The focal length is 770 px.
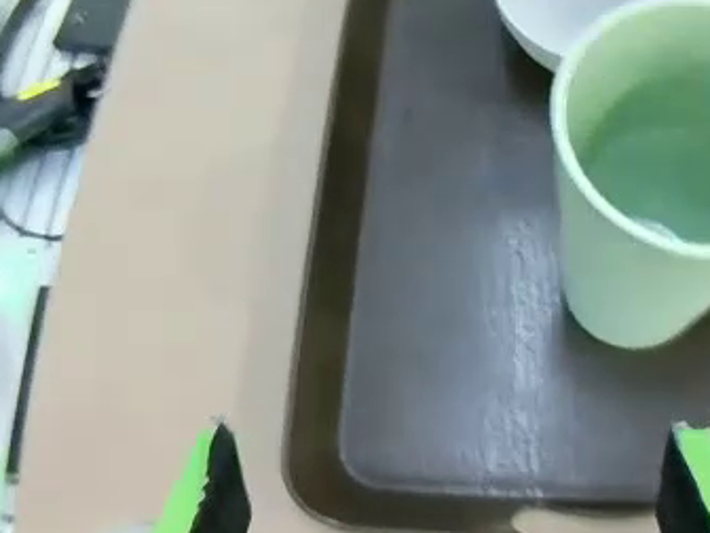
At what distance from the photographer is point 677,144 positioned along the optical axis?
0.906ft

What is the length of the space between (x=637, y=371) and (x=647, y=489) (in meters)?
0.055

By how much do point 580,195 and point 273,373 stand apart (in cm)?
21.5

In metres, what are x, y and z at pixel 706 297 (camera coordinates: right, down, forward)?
(0.114, 0.011, 0.230)

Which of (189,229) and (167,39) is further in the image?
(167,39)

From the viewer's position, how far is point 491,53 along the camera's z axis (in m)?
0.405

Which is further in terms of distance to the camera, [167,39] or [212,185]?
[167,39]

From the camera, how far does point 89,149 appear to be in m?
0.448

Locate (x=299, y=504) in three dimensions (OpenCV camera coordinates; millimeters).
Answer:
(-26, 104, 324)

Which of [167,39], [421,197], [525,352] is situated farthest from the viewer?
[167,39]

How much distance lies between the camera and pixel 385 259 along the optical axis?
379 millimetres

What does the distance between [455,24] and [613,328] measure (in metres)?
0.203

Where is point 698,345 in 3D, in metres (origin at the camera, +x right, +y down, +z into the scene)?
(0.158, 0.038, 0.330)

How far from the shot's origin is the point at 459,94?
0.401 meters

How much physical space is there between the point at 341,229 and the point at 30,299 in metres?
0.333

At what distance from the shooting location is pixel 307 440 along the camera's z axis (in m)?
0.341

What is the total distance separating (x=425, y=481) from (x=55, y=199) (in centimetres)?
43.3

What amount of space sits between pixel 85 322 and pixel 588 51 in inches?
12.12

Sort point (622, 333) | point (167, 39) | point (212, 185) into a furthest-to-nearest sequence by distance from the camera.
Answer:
1. point (167, 39)
2. point (212, 185)
3. point (622, 333)

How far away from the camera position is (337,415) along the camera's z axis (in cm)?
35.7

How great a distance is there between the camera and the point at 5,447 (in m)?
0.543

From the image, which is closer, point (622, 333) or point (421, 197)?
point (622, 333)

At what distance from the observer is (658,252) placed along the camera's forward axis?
0.191 metres
